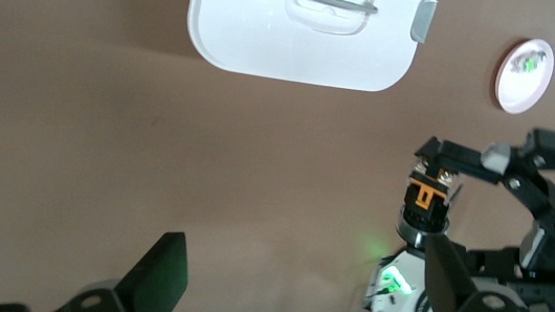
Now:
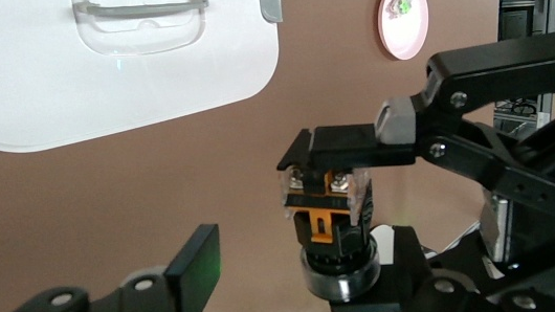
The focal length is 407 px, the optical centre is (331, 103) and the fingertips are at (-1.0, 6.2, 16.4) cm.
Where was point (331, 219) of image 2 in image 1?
[432, 196]
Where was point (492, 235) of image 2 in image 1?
[527, 248]
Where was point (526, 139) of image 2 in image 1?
out of view
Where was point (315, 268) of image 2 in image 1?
[407, 220]
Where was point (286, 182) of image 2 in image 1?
[415, 163]
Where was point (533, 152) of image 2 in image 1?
out of view
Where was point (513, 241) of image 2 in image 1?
[538, 257]
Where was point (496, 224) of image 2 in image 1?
[532, 243]
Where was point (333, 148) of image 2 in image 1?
[452, 156]
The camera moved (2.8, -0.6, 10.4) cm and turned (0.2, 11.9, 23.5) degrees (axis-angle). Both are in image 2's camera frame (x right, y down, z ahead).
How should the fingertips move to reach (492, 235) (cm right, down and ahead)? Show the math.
In image 1: (527, 248)
Lens distortion: small
Without the rotation = (527, 248) rotated by (-0.2, -11.9, -23.5) degrees = (470, 171)
Parallax in y = 171 - 235 = -64 px
Pixels from centre = 171 - 103 = 68 px
Depth = (focal length * move down - pixels from centre * move ahead) / parallax = (407 * (-0.6) - 68 * 10.4) / (-64) = (-244.2 - 707.2) / (-64) = -951.4 / (-64) = 14.9 cm
Right of the camera = (x - centre x) * depth / focal length = (492 - 331) * 14.9 / 407 = 5.9 cm
Down from the camera = (y - centre y) * depth / focal length = (235 - 103) * 14.9 / 407 = 4.8 cm
From the fingertips = (right, down, depth) - fingertips = (5.9, 4.8, 14.9) - (-1.0, 6.2, 16.4) = (6.9, -1.4, -1.5) cm
Would closing now pinch that exact spot? no
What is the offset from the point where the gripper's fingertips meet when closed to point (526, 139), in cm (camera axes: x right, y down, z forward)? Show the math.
In image 1: out of view, so can't triangulate
Depth by eye ~ 16.0 cm
Right of the camera = (x - centre x) * depth / focal length = (526 - 331) * 16.0 / 407 = 7.7 cm
Down from the camera = (y - centre y) * depth / focal length = (139 - 103) * 16.0 / 407 = 1.4 cm
From the fingertips = (right, down, depth) - fingertips = (7.7, 1.4, 16.0) - (-1.0, 6.2, 16.4) = (8.7, -4.8, -0.4) cm
Would closing now pinch that exact spot? no
